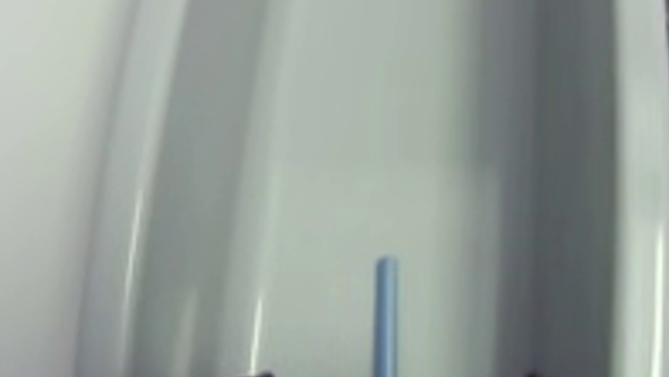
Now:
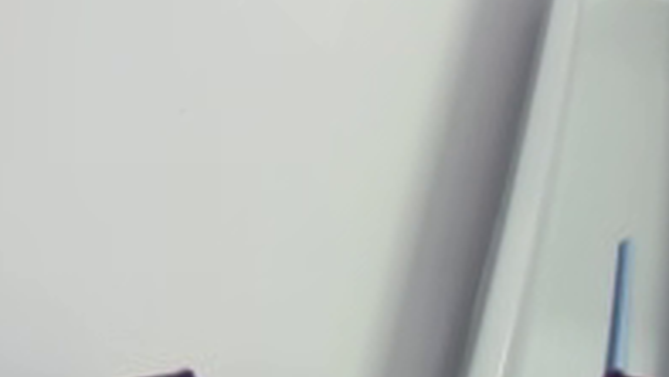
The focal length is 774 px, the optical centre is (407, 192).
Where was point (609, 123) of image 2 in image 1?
[355, 62]
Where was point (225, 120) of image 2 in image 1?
out of view
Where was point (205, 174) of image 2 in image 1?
out of view
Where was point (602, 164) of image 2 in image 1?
[345, 133]
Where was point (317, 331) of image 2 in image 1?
out of view
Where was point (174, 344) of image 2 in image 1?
out of view
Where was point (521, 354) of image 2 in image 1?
out of view
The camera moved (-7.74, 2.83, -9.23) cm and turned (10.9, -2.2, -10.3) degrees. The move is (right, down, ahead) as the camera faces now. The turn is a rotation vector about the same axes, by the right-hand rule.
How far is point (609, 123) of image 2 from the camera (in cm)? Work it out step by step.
Same point in image 1: (355, 62)
Lens distortion: small
With the camera's turn undone = (355, 62) rotated by (-10.9, 2.2, 10.3) degrees = (396, 205)
Disparity in x = 396 − 609 = -213 px
Pixels from centre = 396 − 407 = -11 px
Depth = (focal length × move right − pixels from centre × move ahead) / disparity = (774 × (-7.74) − (-11) × (-9.23)) / (-213) = (-5990.76 − 101.53) / (-213) = -6092.29 / (-213) = 28.6 cm
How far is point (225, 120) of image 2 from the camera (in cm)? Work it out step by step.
Same point in image 1: out of view, so can't triangulate
Estimated depth ≈ 26.8 cm
